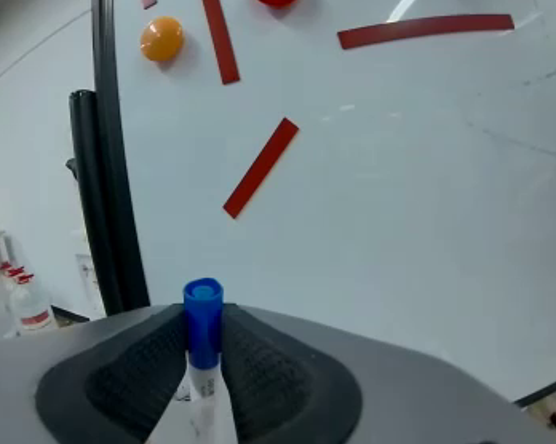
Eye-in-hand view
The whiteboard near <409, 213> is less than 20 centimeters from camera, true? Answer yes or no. yes
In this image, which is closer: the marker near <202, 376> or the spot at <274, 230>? That would be the marker near <202, 376>.
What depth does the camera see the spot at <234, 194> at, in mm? The spot at <234, 194> sits about 138 millimeters away.
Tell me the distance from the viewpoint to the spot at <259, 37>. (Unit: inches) Roughly 4.5 inches.
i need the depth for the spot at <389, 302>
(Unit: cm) That's 15.1 centimeters.
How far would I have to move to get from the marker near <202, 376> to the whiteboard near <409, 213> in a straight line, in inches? They're about 5.5 inches apart.
